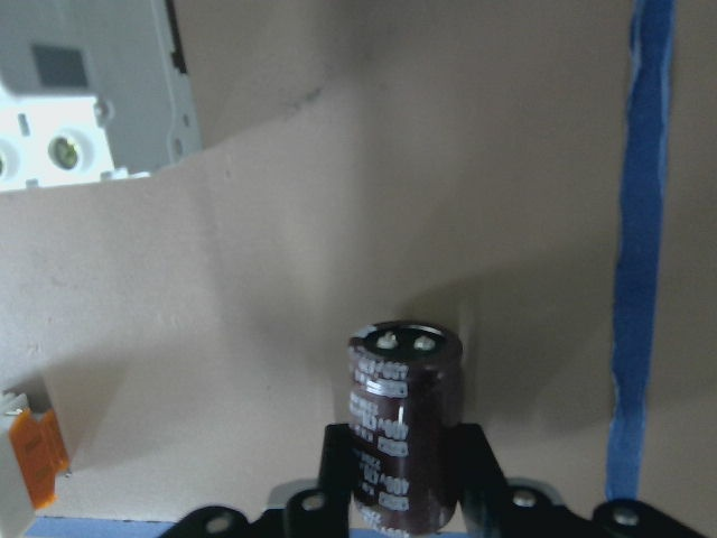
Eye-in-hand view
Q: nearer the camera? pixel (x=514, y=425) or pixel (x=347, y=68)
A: pixel (x=347, y=68)
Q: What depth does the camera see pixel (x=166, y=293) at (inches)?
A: 6.3 inches
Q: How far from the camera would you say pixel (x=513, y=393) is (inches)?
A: 6.1 inches
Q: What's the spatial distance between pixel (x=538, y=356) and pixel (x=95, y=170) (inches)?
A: 4.9 inches
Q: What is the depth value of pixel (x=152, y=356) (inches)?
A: 6.6 inches
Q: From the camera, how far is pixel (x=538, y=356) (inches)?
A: 5.9 inches
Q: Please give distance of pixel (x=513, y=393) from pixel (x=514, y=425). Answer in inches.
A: 0.4 inches
